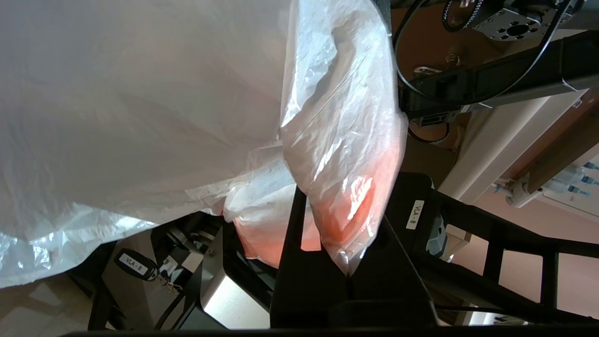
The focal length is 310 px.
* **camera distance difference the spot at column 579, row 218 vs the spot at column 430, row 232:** 73.9cm
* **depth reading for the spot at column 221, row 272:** 41.2cm
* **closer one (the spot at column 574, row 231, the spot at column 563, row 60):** The spot at column 563, row 60
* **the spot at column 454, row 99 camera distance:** 46.3cm
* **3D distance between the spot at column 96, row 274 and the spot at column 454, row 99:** 63.2cm
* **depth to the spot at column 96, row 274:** 48.6cm
